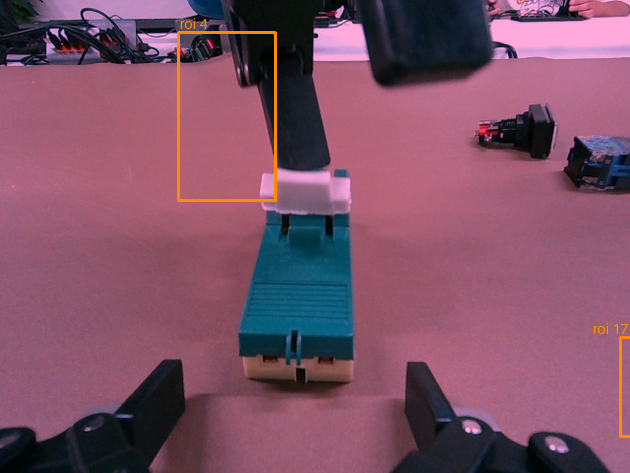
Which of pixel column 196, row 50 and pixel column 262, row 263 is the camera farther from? pixel column 196, row 50
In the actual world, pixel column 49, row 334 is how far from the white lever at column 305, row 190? 13.7 centimetres
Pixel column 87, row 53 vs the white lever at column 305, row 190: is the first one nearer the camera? no
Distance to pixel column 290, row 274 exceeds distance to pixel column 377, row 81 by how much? 4.3 centimetres
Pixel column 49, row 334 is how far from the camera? 17.6 centimetres
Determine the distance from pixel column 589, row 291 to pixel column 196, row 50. 72.8 centimetres
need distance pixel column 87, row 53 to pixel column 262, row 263 75.1 centimetres
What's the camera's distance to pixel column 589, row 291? 19.8 centimetres
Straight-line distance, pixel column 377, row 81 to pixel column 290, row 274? 8.4 centimetres
